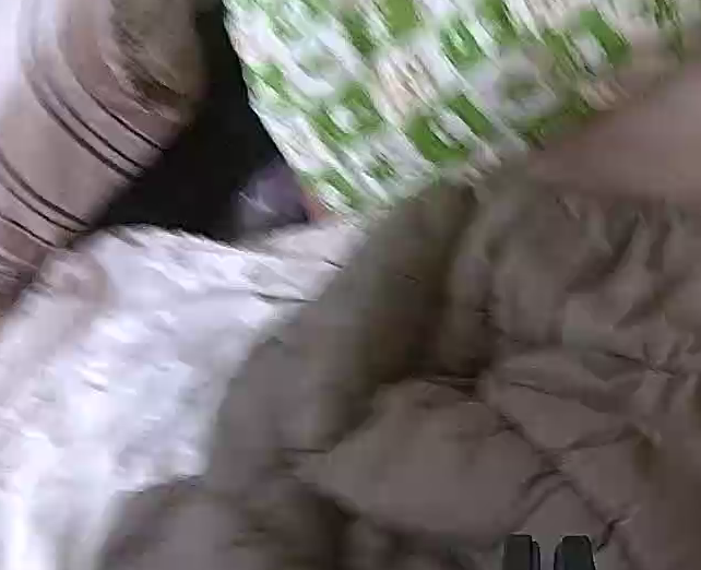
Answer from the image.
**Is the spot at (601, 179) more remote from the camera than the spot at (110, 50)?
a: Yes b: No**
b

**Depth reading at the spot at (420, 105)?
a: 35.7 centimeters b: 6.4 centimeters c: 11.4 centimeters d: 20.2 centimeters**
a

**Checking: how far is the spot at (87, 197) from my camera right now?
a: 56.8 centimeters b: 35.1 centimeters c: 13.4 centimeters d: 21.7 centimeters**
a

